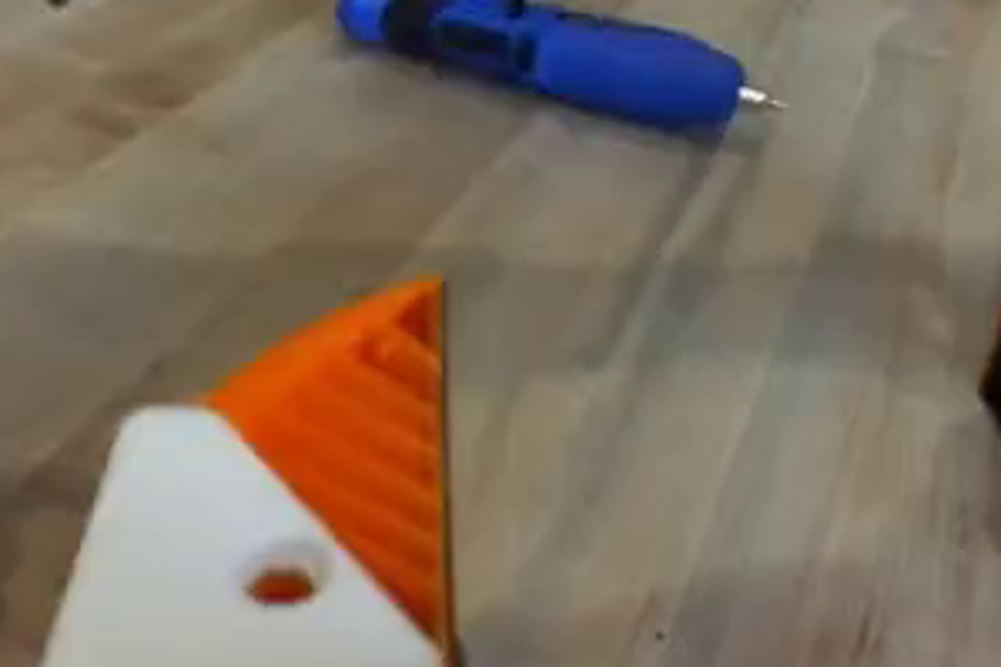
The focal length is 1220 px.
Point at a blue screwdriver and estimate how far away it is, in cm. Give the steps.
Position in the image: (637, 72)
Opposite edges: (549, 96), (571, 12)
Apparent size = √((571 - 549)² + (96 - 12)²) = 87 px
Physical size ≈ 4.3 cm
Depth = focal length × physical size / apparent size = 1220 × 4.3 / 87 = 60.3 cm
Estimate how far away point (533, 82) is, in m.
0.607
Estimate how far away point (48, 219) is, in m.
0.478
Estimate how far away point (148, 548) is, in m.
0.115
